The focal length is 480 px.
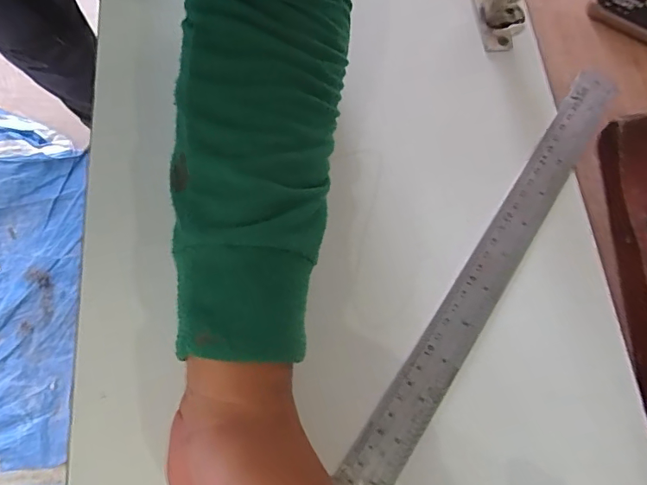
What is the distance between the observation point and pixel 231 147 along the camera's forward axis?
0.243 m

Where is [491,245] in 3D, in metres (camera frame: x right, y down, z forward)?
(0.105, 0.001, 0.309)

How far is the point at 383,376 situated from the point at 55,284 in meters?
0.957

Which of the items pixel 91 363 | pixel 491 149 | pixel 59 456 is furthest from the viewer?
pixel 59 456

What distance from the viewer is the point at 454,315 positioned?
0.297m

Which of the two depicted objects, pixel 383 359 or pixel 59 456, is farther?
pixel 59 456

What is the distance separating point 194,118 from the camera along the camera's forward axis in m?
0.245

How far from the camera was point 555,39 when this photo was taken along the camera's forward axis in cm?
36.8

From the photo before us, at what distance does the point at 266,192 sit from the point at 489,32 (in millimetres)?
230

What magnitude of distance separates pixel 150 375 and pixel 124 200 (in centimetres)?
10.8

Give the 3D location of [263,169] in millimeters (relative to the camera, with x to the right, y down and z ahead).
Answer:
(-30, -38, 241)

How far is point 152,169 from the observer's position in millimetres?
310

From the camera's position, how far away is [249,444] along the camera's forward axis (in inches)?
8.24

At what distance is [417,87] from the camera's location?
0.335 meters

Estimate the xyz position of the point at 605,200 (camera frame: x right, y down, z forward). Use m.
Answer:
(0.198, -0.031, 0.345)

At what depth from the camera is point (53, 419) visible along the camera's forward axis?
0.978 meters

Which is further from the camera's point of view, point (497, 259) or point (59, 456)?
point (59, 456)

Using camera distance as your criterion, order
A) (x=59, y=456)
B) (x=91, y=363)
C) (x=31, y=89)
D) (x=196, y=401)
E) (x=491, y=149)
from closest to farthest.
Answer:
(x=196, y=401) < (x=91, y=363) < (x=491, y=149) < (x=59, y=456) < (x=31, y=89)

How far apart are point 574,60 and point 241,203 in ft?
0.929

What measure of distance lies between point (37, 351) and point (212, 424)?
0.969m

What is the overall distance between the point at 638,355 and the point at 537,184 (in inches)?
4.70

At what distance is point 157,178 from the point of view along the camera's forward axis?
309 millimetres

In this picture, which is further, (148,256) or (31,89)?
(31,89)
